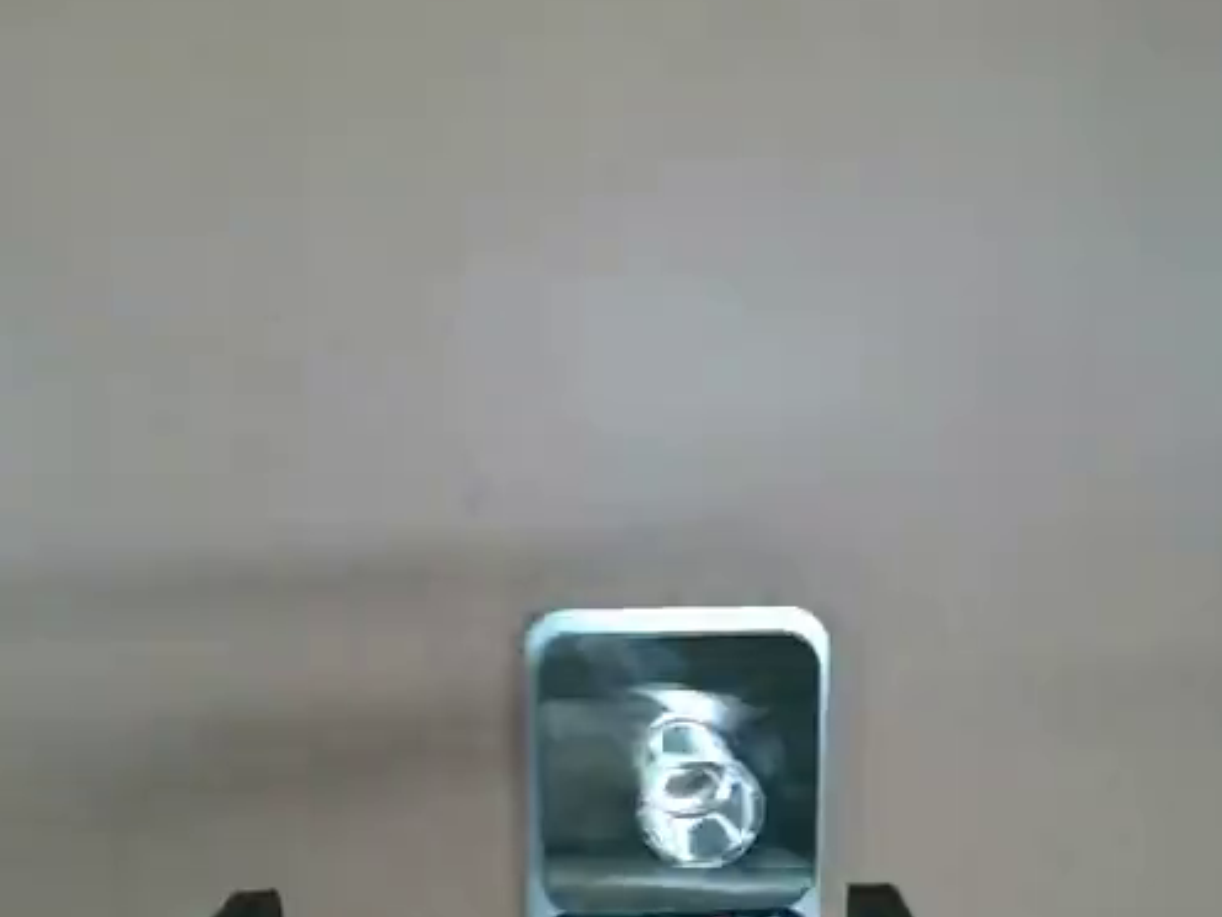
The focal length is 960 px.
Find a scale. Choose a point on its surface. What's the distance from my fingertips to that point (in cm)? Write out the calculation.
Where the fingertips would meet: pixel (574, 891), depth ≈ 15.6 cm
Scale: pixel (590, 812), depth ≈ 47.2 cm
Forward = object depth − fingertip depth = 47.2 − 15.6 = 31.6 cm
Right of the fingertips ≈ -1.0 cm
Down from the fingertips ≈ 7.2 cm
Straight-line distance = √(forward² + right² + down²) = √(31.6² + (-1.0)² + 7.2²) = 32.4 cm
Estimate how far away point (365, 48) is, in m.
0.445
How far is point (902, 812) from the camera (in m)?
0.506
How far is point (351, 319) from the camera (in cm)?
45.8
